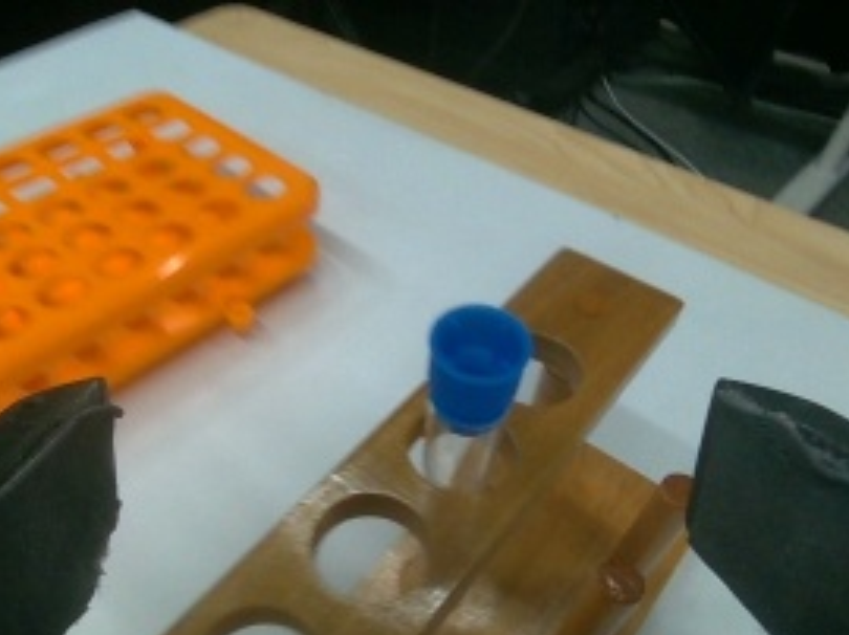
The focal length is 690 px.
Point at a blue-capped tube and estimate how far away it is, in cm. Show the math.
Location: (479, 334)
Endpoints: (430, 395), (511, 401)
Size in the image = sqrt((511 - 430)**2 + (401 - 395)**2) = 81 px
Physical size ~ 1.3 cm
Distance = focal length * physical size / size in the image = 690 * 1.3 / 81 = 11.1 cm
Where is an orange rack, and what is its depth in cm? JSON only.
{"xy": [36, 275], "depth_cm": 24.6}
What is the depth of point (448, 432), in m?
0.121
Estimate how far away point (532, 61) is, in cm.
145.6
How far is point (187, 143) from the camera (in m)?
0.304
